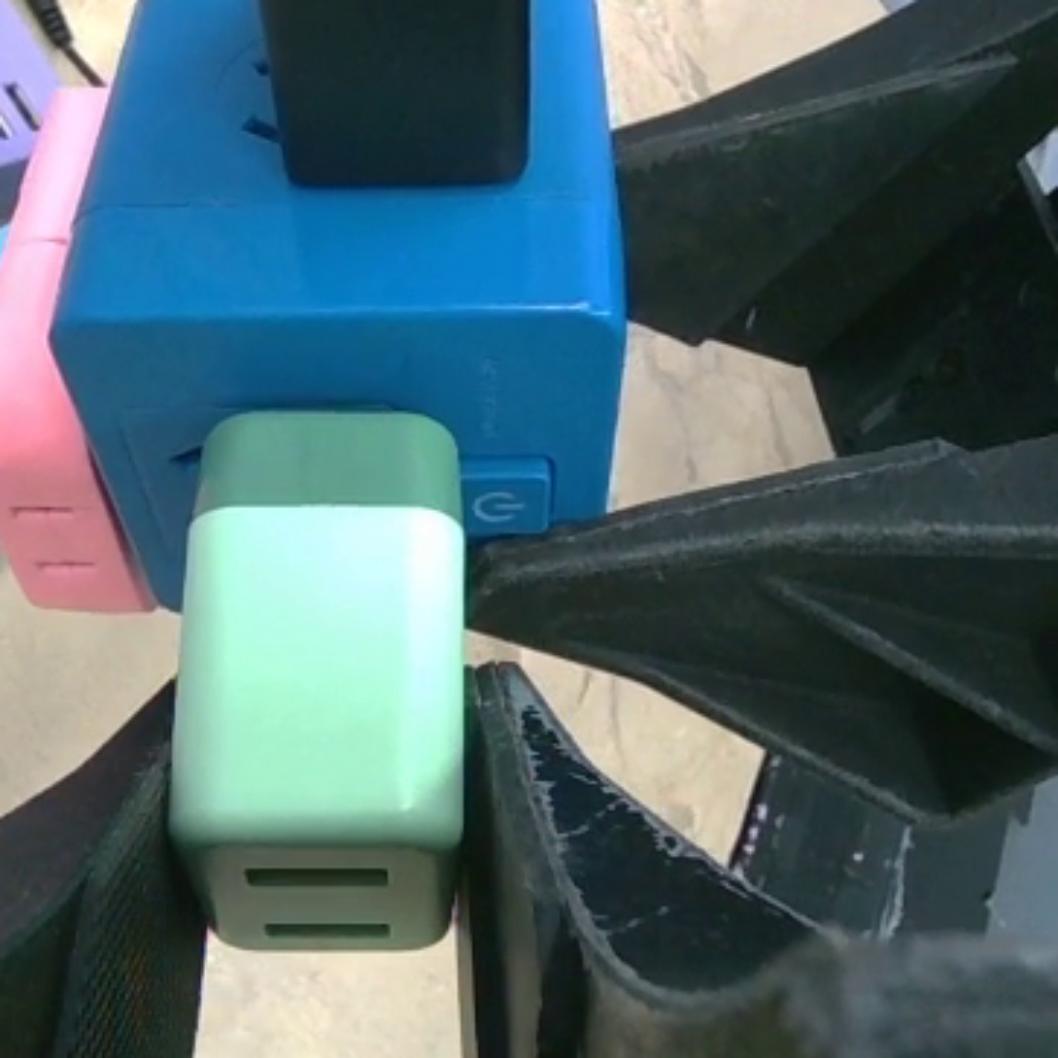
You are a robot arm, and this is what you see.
Rotating the picture 90 degrees counterclockwise, which would sit farther left, the green plug near x=324, y=596 or the pink plug near x=16, y=418?
Options: the pink plug | the green plug
Answer: the pink plug
In top-left-origin pixel coordinates, would checking whether the y of the green plug near x=324, y=596 is below the y of the blue cube socket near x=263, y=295 numerically return true?
Options: no | yes
Answer: no
Suppose the blue cube socket is rotated so it points at the pink plug near x=16, y=418. Does it then point right or left in the camera's view?
Options: right | left
Answer: left
Suppose the pink plug near x=16, y=418 is pushed on its right side, camera view. Does it slide toward the blue cube socket?
Options: no | yes
Answer: no
